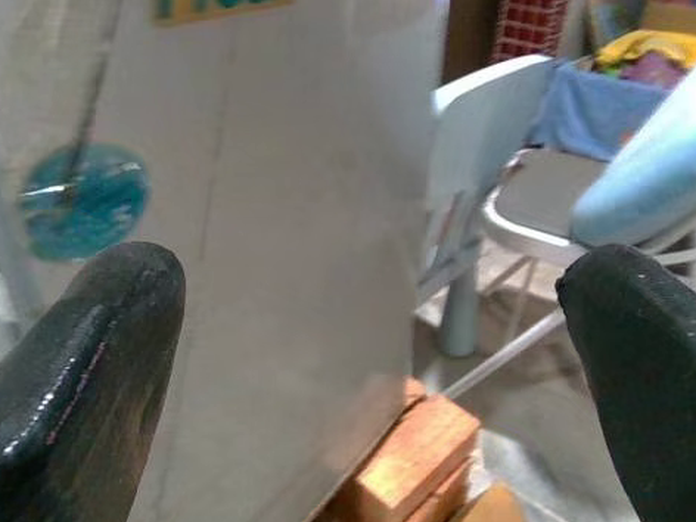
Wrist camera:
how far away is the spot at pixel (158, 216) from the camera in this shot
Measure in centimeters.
36.3 cm
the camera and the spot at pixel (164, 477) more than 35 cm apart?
Yes
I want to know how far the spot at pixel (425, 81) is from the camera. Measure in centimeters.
59.8 cm
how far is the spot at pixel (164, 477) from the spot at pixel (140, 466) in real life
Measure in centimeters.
41.5 cm
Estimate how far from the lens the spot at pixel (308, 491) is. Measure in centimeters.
69.7 cm
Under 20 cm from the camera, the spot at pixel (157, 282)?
Yes
